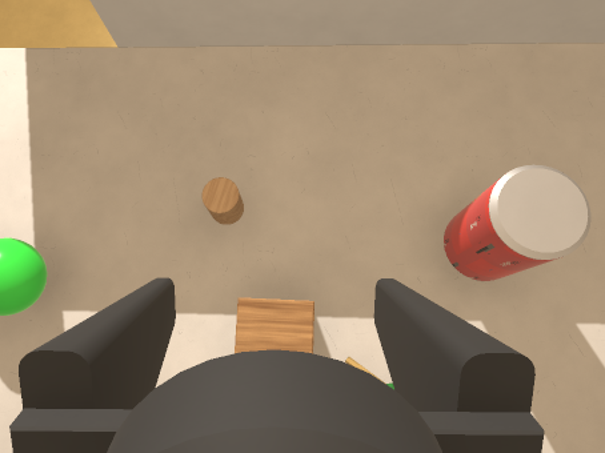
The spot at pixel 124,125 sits 39.1 cm from the gripper's fingertips.
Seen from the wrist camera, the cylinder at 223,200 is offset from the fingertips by 4.4 cm left.
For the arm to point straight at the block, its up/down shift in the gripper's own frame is 10.9 cm down.
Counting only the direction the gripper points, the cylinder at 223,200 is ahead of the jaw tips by 27.4 cm.
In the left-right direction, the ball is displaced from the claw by 21.8 cm left.
